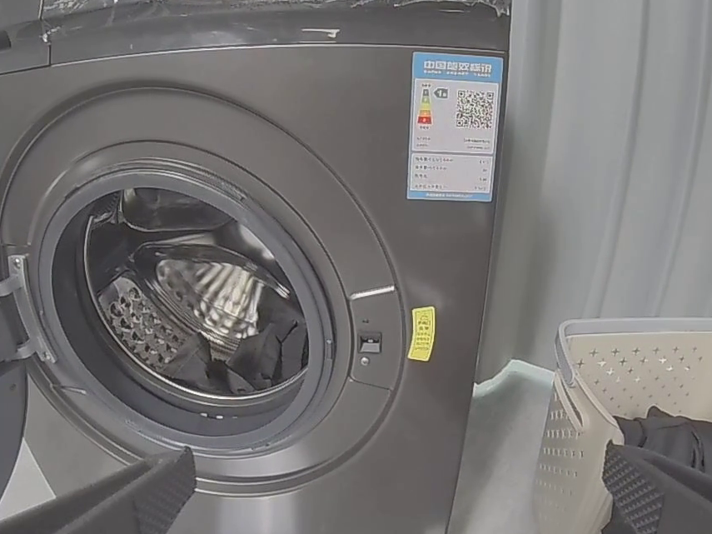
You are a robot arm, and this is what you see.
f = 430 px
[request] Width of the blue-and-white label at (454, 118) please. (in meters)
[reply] It measures about 0.067 m.
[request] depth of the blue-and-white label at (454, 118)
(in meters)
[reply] It's 0.313 m away.
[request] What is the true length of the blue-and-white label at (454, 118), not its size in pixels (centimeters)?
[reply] I'd put the blue-and-white label at (454, 118) at 11.0 cm.
